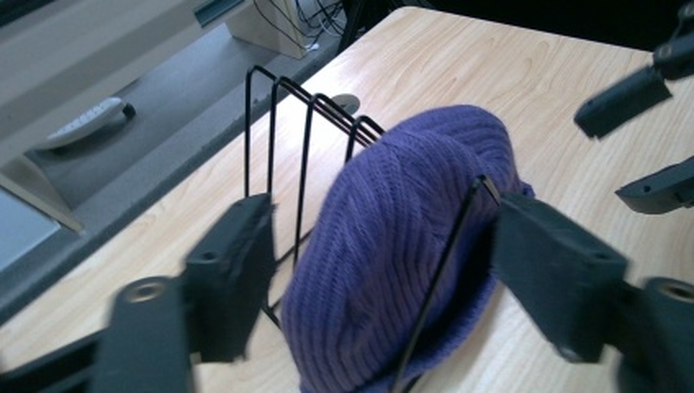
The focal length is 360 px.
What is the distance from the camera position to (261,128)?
0.464m

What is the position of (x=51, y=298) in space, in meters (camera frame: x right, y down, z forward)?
(-0.305, 0.105, 0.363)

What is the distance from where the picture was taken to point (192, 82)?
5.614 feet

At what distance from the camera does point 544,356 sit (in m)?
0.250

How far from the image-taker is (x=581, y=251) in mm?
68

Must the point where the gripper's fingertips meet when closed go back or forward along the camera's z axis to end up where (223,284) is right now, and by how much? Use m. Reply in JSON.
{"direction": "back", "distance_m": 0.043}

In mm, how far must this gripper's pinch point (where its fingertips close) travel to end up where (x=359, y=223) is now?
32

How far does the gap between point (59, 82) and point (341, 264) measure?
1.292 metres

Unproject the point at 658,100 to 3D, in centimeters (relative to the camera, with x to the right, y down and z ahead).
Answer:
(15.9, -4.9, 18.0)

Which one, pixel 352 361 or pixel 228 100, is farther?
pixel 228 100

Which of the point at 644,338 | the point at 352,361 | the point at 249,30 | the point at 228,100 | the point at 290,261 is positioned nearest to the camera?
the point at 644,338

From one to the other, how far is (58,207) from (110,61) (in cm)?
54.3

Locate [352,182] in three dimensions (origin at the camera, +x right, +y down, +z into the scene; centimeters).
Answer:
(0.2, -0.6, 14.8)

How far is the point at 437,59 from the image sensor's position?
0.479 m

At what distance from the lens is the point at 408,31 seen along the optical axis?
0.532 m

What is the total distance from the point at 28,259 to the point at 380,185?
1529mm

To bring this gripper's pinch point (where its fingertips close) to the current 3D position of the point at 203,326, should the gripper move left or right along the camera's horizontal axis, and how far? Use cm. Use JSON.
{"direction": "left", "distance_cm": 3.9}

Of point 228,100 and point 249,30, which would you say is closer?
point 228,100

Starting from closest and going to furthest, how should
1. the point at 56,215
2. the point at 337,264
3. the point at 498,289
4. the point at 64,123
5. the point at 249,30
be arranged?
the point at 337,264 < the point at 498,289 < the point at 64,123 < the point at 56,215 < the point at 249,30

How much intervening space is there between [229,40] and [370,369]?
2.046m

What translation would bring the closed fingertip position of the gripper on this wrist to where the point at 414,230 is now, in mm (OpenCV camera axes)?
(20, 7, 42)

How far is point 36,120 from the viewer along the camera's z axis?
105.2 centimetres

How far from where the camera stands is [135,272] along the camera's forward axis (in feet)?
1.185

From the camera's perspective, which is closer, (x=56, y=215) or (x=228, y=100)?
(x=56, y=215)

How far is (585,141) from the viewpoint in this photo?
0.351m

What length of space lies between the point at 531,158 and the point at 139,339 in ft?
1.222

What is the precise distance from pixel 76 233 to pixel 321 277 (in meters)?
1.444
